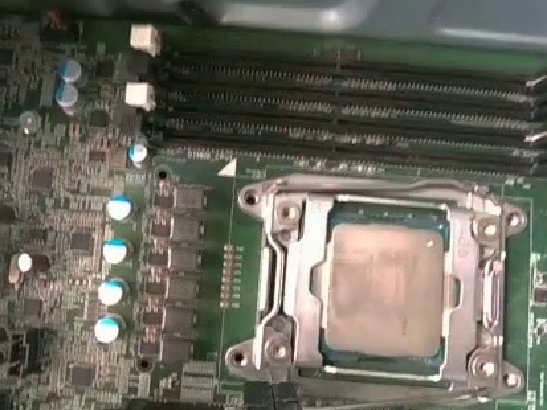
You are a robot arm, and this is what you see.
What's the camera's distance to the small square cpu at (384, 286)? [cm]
17.8 cm.
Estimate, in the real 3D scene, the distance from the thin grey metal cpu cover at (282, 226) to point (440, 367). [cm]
7.1 cm.
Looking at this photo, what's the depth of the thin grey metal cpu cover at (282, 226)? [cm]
18.0 cm.
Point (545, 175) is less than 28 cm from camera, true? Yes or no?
Yes.
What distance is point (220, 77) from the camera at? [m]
0.189 m.
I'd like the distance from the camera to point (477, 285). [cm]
18.3 cm.
